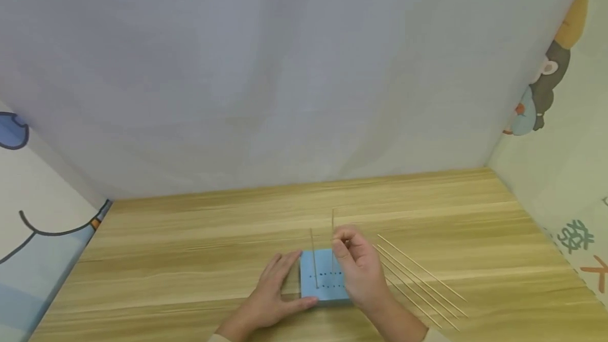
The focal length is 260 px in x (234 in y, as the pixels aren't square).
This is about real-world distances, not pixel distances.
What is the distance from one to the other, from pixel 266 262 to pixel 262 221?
0.106 m

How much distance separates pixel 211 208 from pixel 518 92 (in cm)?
75.8

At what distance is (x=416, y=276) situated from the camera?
49.2 cm

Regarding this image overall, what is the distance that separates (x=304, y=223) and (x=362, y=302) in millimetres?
275

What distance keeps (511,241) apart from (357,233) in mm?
375

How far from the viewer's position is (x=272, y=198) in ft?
2.150

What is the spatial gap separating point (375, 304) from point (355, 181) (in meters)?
0.383

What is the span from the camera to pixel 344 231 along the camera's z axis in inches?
14.78

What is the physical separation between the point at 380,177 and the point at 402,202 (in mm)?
99

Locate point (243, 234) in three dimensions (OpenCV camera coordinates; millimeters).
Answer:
(-137, 158, 595)

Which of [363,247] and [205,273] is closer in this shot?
[363,247]

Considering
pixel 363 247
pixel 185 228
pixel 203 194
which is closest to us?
pixel 363 247

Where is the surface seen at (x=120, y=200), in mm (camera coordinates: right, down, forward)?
(-492, 88, 715)

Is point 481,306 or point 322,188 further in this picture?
point 322,188

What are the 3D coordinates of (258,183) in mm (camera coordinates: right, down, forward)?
(-120, 37, 695)

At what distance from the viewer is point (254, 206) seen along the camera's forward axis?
0.645 metres

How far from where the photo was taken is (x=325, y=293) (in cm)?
44.8

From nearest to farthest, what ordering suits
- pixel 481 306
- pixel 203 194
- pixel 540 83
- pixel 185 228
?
pixel 481 306 < pixel 540 83 < pixel 185 228 < pixel 203 194

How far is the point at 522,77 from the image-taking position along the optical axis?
52.3 centimetres

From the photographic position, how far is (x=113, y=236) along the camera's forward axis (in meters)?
0.630

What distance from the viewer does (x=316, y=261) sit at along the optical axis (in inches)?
19.03

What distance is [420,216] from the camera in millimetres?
572

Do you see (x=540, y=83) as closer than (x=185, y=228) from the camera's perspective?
Yes
